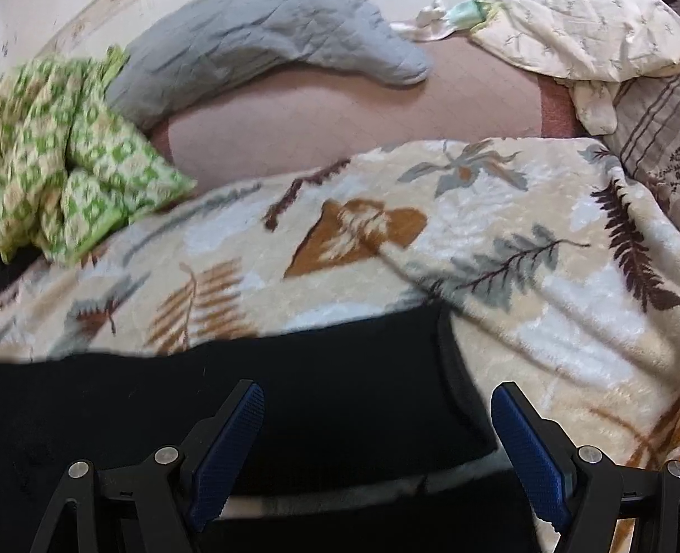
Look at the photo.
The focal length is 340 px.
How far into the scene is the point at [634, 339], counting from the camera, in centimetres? 15.2 centimetres
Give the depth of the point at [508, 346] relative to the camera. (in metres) 0.196 metres
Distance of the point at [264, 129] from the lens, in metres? 0.505 metres
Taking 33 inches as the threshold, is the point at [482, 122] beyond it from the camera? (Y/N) N
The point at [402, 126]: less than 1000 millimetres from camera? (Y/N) Y
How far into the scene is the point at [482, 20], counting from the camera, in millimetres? 382 millimetres
